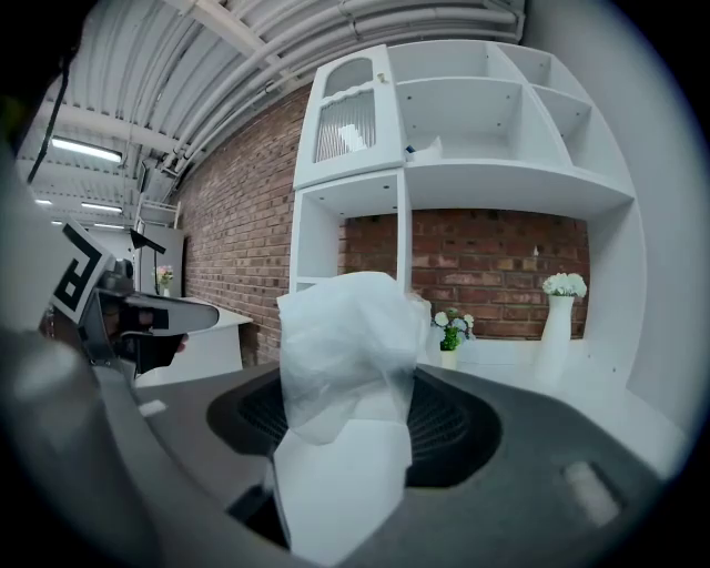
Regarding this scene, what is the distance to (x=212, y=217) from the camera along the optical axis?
1.179m

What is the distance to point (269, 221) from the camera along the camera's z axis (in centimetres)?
87.6

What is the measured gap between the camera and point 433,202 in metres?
0.457

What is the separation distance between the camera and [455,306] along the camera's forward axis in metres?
0.541

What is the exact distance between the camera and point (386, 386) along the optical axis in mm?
70

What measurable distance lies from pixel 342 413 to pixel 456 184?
480 millimetres

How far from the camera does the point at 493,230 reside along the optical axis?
0.483 metres

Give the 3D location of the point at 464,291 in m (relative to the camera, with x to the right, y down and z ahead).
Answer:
(0.388, 0.033, 0.530)

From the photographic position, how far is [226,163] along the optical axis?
113.3 cm

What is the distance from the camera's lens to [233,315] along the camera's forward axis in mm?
933

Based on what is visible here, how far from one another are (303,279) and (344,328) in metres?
0.368

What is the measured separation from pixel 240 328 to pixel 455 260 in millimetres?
1296

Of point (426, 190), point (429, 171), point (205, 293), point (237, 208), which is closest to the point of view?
point (429, 171)

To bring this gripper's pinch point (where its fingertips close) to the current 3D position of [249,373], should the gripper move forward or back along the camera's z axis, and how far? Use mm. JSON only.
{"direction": "back", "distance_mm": 45}

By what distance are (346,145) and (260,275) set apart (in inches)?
32.38

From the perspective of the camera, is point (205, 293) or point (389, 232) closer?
point (389, 232)

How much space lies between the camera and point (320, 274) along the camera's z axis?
20.15 inches

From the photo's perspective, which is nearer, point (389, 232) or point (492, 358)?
point (492, 358)

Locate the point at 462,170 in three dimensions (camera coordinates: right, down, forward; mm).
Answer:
(230, -237, 282)

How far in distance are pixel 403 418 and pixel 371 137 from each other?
487mm

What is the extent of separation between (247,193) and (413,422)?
4.457 ft

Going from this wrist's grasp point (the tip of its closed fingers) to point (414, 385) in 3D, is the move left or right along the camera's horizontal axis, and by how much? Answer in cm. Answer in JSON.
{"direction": "right", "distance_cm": 3.6}

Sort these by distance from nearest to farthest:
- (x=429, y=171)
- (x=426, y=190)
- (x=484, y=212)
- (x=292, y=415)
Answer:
(x=292, y=415), (x=429, y=171), (x=426, y=190), (x=484, y=212)

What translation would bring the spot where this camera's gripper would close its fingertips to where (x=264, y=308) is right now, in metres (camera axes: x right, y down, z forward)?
(-0.509, 0.104, 0.788)

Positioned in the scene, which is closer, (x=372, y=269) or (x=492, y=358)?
(x=492, y=358)

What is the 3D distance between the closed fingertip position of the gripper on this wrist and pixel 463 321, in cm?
38.5

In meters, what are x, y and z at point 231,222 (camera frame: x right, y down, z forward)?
(-0.905, -0.438, 1.039)
